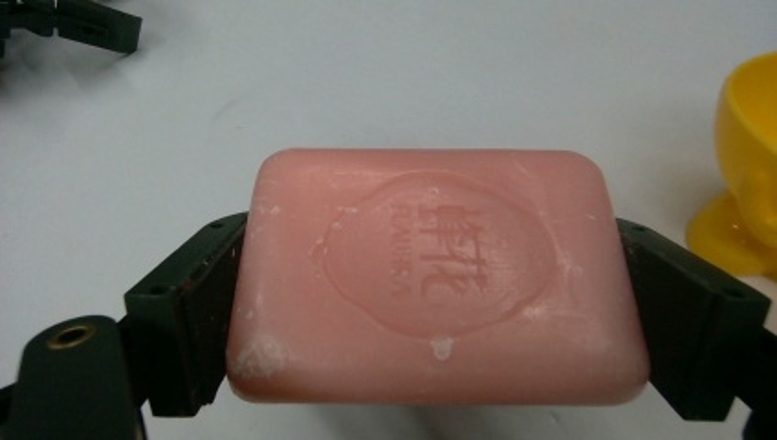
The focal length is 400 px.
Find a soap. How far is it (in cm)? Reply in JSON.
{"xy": [433, 292], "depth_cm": 7.1}
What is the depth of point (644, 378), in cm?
6.9
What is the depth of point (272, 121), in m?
0.211
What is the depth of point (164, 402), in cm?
6.8
